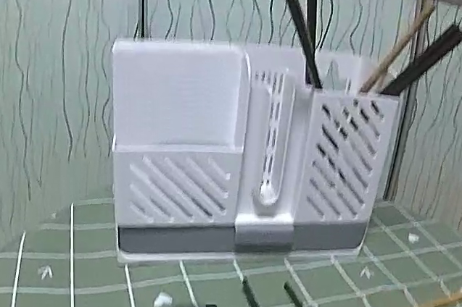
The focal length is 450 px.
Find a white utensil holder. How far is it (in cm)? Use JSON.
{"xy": [232, 156], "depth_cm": 35.1}
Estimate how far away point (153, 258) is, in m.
0.396
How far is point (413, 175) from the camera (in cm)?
72.5
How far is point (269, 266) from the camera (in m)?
0.397
